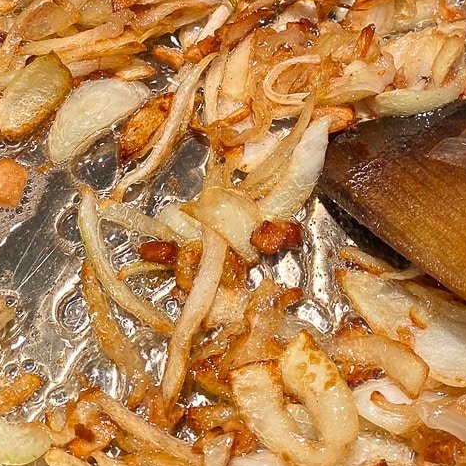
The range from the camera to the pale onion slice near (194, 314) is four hundred eighteen millimetres.
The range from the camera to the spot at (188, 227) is four hundred thirty-nine millimetres.
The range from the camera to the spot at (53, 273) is four hundred forty-one millimetres.
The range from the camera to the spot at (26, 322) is four hundred thirty-one millimetres.
